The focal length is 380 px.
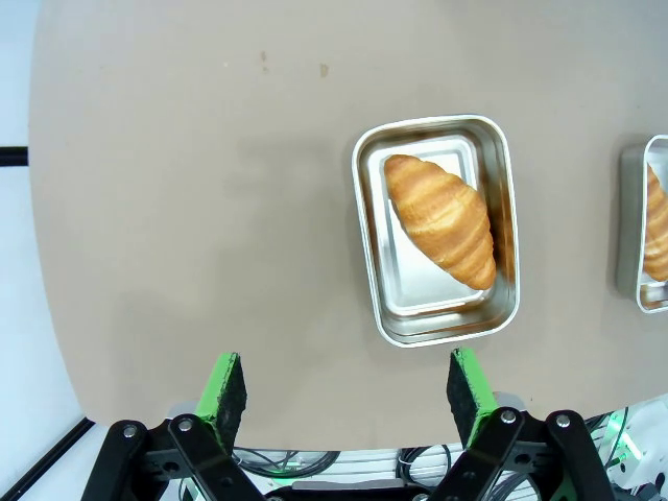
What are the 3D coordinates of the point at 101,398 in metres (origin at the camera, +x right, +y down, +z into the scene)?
(-0.311, 0.191, 0.416)

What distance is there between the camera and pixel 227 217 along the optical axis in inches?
13.92

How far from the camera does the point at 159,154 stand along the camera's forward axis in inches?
13.51

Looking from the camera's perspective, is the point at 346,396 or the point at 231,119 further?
the point at 346,396

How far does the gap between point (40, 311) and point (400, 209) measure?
1134 mm

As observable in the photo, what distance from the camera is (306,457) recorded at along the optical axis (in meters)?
0.578

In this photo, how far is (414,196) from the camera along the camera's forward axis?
29.8 centimetres

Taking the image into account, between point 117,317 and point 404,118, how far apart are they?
0.376 metres

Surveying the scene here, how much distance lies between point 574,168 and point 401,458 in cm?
49.6

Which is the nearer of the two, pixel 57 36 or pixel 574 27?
pixel 574 27

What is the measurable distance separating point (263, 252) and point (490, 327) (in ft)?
0.728

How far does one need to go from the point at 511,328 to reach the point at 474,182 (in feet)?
0.520

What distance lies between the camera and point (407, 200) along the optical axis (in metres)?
0.301

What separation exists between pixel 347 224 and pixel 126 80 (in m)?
0.278

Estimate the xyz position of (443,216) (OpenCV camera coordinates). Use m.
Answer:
(0.087, -0.031, 0.293)

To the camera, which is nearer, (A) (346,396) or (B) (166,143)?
(B) (166,143)

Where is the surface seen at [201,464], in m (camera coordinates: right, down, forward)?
(-0.032, 0.050, 0.077)

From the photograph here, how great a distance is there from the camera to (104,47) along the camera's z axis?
1.045 ft

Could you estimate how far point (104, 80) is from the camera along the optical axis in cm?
32.7

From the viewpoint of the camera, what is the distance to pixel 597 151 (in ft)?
1.039

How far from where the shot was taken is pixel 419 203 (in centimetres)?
29.7
